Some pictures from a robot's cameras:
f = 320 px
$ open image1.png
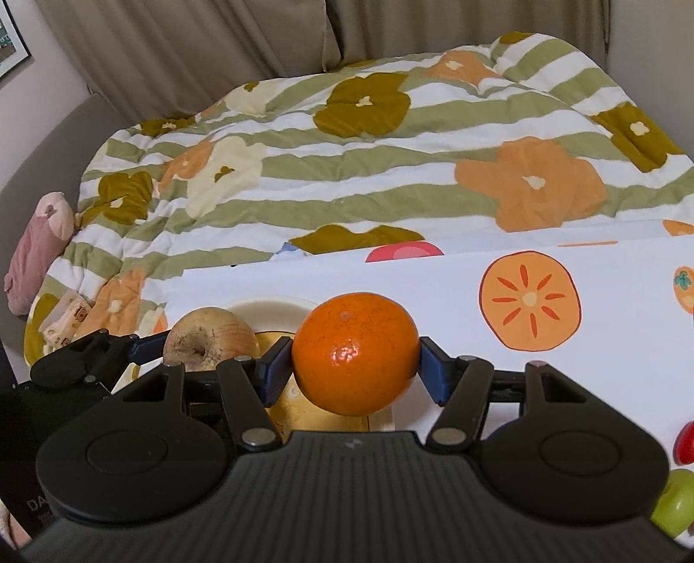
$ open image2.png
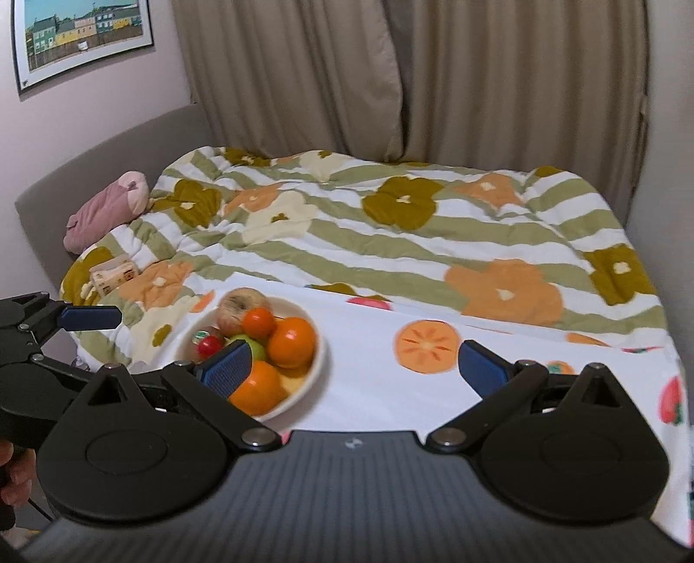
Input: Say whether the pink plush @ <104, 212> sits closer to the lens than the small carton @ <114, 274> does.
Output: No
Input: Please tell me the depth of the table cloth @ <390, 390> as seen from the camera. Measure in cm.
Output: Roughly 33.7 centimetres
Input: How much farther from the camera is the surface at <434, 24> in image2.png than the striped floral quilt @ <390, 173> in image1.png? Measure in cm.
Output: 33.7 centimetres
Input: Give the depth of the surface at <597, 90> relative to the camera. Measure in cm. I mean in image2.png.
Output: Roughly 83.7 centimetres
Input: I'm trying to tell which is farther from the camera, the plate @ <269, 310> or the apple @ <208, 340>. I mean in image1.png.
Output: The plate
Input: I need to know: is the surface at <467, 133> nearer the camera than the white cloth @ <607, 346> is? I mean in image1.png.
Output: No
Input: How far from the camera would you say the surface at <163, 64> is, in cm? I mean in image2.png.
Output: Roughly 121.5 centimetres
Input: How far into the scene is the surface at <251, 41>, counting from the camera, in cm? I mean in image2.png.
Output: Roughly 120.5 centimetres
